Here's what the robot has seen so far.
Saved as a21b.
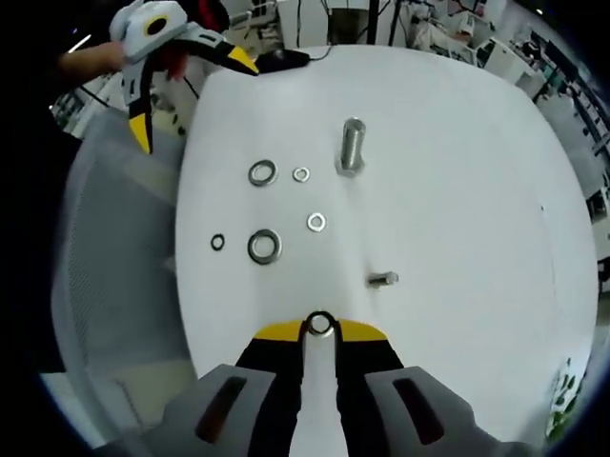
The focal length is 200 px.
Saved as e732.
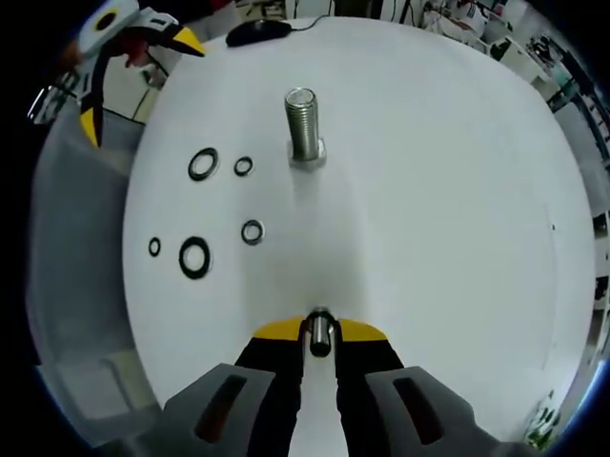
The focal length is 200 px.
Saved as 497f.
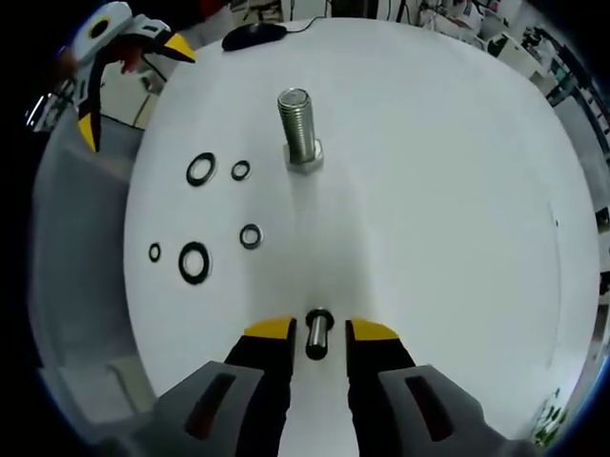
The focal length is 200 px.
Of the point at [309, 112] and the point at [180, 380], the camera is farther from the point at [180, 380].
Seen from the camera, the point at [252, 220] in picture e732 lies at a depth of 15 centimetres.
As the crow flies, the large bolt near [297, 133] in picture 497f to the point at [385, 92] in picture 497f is 14 centimetres.
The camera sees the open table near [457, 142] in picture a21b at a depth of 22 centimetres.
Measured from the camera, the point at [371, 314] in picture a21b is 17 centimetres away.
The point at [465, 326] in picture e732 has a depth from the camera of 13 centimetres.
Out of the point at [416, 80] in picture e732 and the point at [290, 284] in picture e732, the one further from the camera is the point at [416, 80] in picture e732.
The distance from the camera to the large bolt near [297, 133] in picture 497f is 11 centimetres.
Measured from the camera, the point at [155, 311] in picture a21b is 18 centimetres away.
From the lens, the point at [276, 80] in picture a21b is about 28 centimetres away.
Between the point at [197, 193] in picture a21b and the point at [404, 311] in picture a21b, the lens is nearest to the point at [404, 311] in picture a21b.
